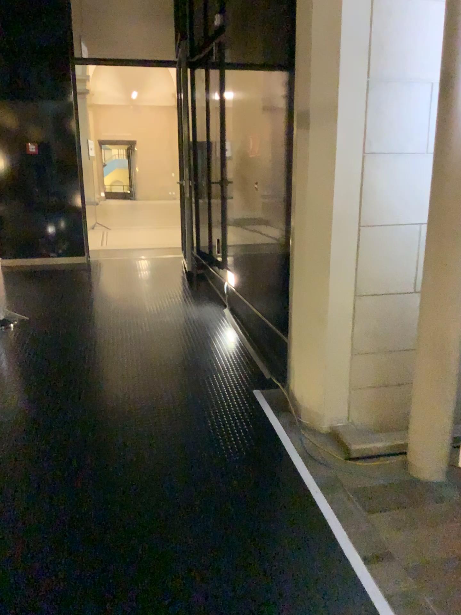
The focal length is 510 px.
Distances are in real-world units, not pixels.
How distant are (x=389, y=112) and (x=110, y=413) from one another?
2331mm

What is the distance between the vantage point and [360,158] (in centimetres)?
278

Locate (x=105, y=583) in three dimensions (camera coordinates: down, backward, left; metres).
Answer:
(1.05, -1.89, 0.46)

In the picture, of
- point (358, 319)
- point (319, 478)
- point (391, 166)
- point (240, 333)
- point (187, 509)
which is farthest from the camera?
point (240, 333)

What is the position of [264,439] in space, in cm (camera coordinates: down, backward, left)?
(77, -281, -19)

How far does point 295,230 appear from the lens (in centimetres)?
299

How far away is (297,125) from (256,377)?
1724 millimetres

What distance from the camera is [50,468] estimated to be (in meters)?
2.57

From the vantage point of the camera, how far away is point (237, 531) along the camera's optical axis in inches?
84.6

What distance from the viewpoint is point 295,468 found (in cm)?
253

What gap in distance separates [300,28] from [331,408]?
2.18 m

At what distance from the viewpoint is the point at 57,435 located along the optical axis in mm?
2846

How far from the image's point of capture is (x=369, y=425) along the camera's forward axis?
10.4ft

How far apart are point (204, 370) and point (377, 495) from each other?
60.8 inches

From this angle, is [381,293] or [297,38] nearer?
[297,38]

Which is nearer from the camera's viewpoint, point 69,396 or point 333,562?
point 333,562

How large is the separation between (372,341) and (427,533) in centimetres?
112

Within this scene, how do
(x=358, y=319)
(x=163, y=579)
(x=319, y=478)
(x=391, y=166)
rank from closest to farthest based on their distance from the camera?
(x=163, y=579) < (x=319, y=478) < (x=391, y=166) < (x=358, y=319)

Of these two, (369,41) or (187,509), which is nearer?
(187,509)

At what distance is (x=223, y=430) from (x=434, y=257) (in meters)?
1.46

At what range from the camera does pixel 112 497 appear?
2.36 meters

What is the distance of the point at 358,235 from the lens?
291 cm

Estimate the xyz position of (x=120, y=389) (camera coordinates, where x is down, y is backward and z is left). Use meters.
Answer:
(0.59, -3.38, 0.73)
